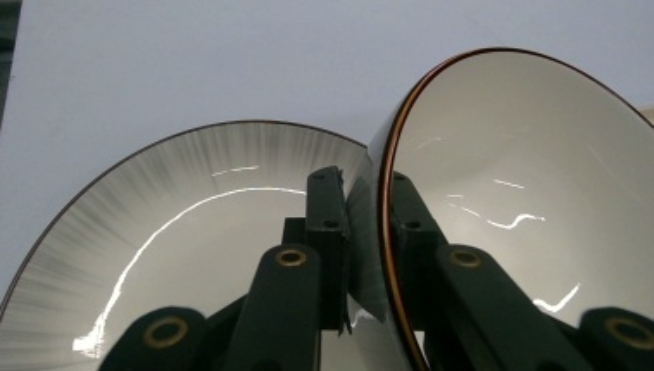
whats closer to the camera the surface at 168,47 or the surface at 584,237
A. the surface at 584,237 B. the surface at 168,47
A
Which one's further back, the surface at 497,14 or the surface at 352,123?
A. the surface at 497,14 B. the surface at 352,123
A
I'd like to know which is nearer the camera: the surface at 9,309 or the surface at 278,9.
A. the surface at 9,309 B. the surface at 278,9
A
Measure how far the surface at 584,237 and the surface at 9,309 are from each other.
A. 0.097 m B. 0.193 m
B
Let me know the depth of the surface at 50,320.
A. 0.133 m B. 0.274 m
A
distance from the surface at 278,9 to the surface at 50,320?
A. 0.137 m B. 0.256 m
B
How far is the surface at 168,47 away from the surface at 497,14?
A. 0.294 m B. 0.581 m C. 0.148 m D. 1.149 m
A
